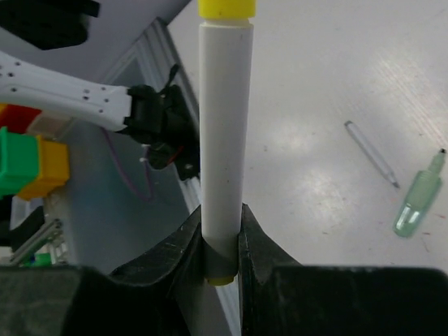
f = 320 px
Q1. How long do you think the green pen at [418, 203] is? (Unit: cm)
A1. About 11.7 centimetres

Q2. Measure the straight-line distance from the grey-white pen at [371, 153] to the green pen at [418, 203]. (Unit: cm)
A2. About 8.6 centimetres

